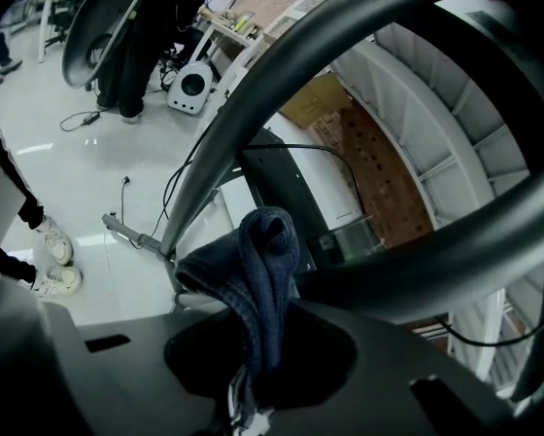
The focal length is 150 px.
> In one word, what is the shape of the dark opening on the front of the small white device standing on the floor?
Round
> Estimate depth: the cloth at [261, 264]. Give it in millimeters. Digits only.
79
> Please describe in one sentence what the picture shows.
A gripper holds a folded dark blue cloth in an indoor workspace, with thick dark tubing close to the camera and people, cables and equipment in the background.
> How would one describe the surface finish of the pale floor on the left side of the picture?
The floor has a smooth, glossy surface that reflects light.
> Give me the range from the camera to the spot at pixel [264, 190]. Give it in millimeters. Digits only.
208
